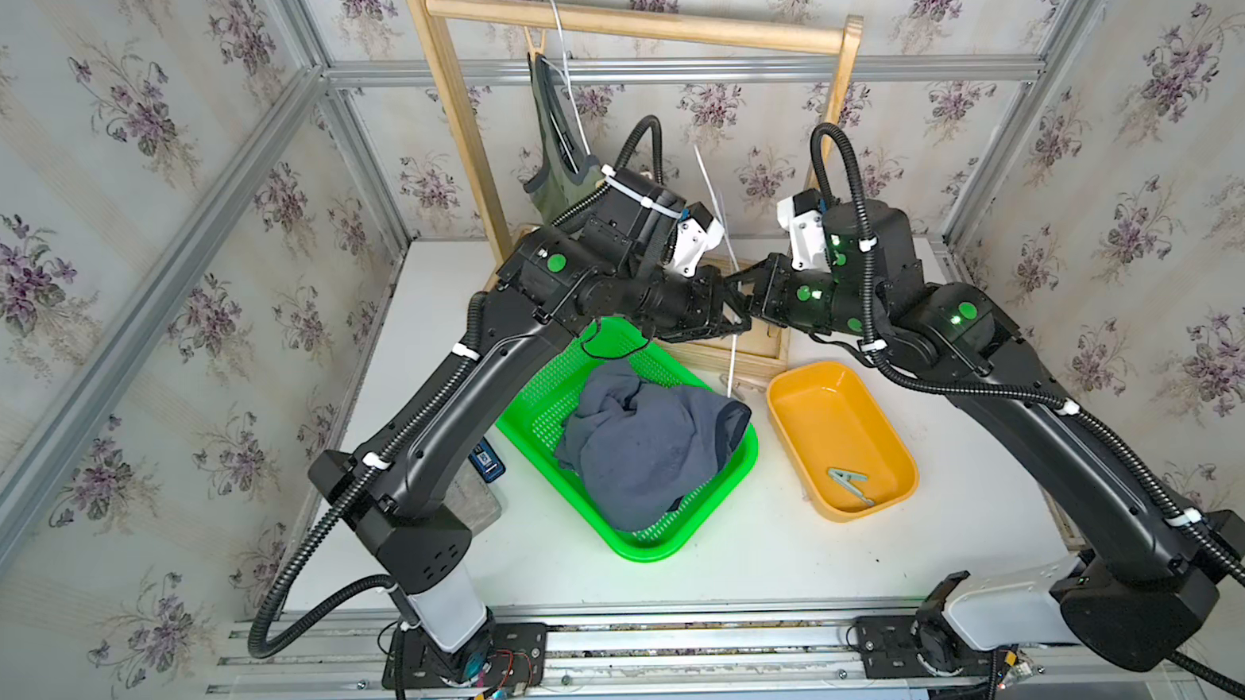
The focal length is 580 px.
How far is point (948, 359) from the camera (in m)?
0.447
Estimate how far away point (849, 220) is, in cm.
47.0
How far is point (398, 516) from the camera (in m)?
0.409
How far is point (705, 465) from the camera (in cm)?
81.8
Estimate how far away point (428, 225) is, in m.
1.232
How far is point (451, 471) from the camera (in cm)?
43.8
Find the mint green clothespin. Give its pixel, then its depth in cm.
(845, 477), 88.5 cm
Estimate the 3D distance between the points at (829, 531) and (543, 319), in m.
0.628
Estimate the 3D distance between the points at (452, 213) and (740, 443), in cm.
77.2
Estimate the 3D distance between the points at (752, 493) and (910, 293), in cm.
49.8
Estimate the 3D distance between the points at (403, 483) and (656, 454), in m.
0.461
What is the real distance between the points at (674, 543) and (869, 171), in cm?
81.4
